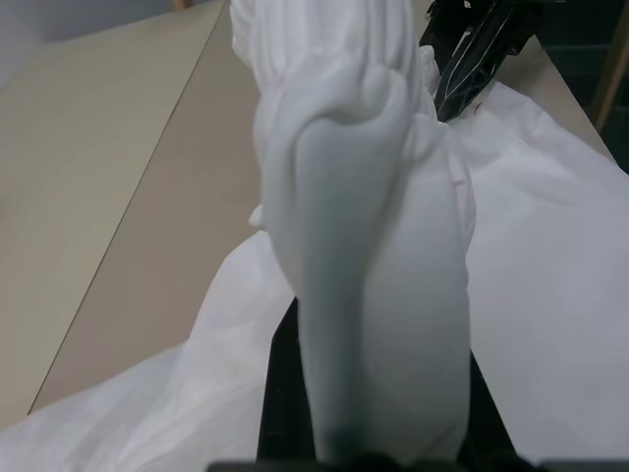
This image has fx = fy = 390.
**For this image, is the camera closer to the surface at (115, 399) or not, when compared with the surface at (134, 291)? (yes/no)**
Yes

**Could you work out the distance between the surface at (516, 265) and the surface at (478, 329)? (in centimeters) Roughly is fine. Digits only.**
4

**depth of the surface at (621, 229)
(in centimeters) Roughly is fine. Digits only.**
21

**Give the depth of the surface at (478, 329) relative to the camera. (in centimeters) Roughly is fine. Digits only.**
20

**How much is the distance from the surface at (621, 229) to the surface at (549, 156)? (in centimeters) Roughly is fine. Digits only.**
6

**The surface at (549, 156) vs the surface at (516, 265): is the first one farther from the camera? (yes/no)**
Yes

